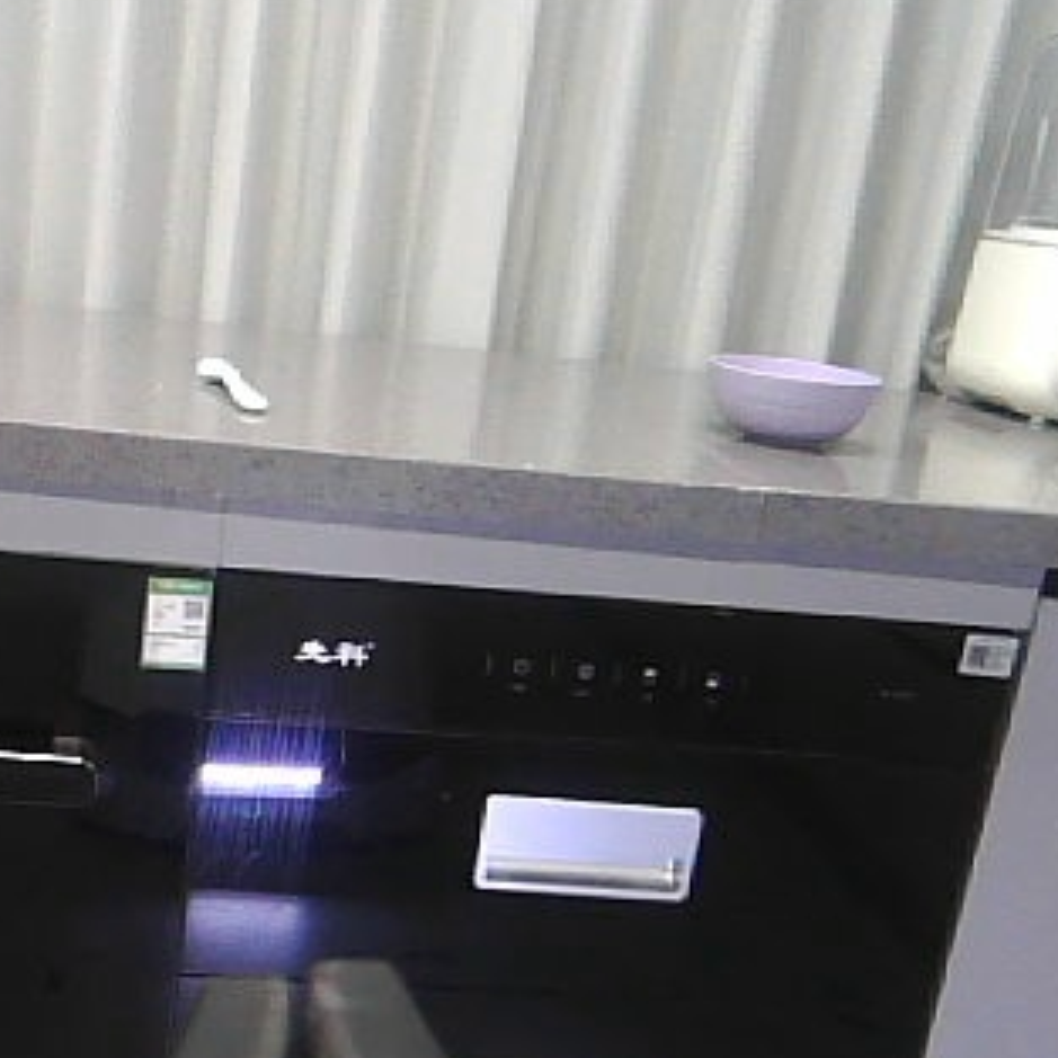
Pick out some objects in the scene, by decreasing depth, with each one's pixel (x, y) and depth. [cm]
purple bowl: [768, 397], 127.6 cm
small white object: [529, 843], 121.4 cm

